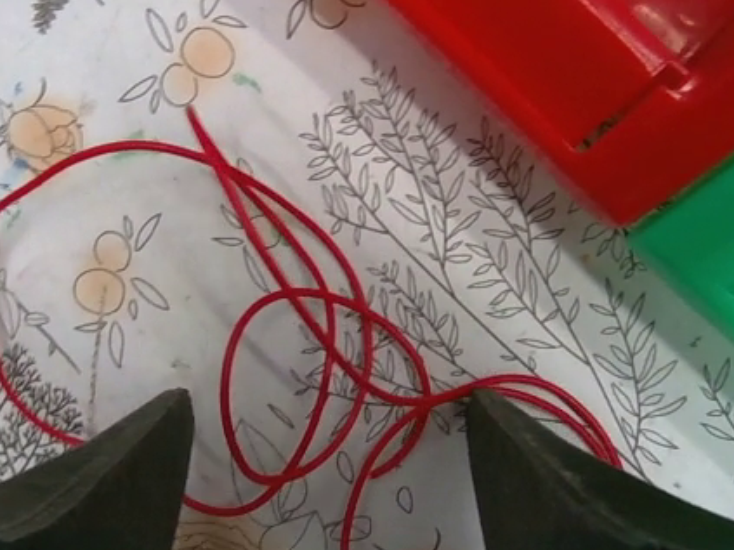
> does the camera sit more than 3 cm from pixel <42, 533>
yes
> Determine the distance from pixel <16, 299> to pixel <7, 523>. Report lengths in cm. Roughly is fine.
Roughly 10 cm in a straight line.
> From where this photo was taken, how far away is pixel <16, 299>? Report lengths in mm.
Somewhere near 160 mm.
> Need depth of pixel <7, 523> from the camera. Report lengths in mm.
Pixel <7, 523> sits about 73 mm away.
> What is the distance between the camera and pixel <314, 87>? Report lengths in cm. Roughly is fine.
Around 16 cm.
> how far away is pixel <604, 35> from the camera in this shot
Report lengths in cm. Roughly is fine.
Its depth is about 11 cm.
